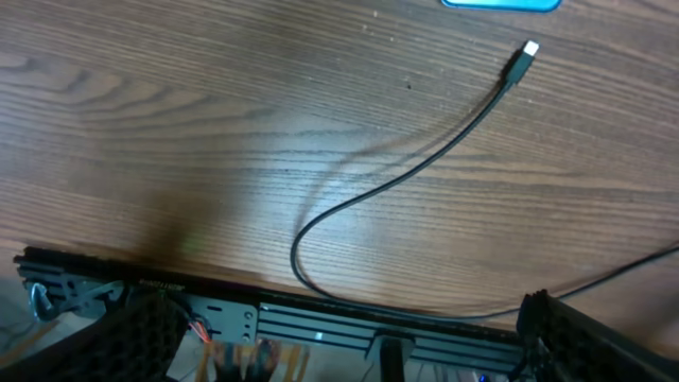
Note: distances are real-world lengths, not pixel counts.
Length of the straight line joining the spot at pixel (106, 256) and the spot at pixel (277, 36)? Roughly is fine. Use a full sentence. A string stretched from the spot at pixel (106, 256) to the spot at pixel (277, 36) would measure 299 millimetres.
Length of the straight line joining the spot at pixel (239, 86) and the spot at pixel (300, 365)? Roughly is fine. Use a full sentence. A string stretched from the spot at pixel (239, 86) to the spot at pixel (300, 365) would measure 330 millimetres.
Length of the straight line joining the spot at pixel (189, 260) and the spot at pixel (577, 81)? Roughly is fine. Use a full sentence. A string stretched from the spot at pixel (189, 260) to the spot at pixel (577, 81) would measure 379 millimetres.
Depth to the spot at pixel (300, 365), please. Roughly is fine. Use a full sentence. Relative to the camera, the spot at pixel (300, 365) sits at a depth of 415 millimetres.
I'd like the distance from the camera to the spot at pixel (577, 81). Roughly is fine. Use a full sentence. The distance between the camera and the spot at pixel (577, 81) comes out to 241 millimetres.
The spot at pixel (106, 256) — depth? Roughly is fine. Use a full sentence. The spot at pixel (106, 256) has a depth from the camera of 365 millimetres.
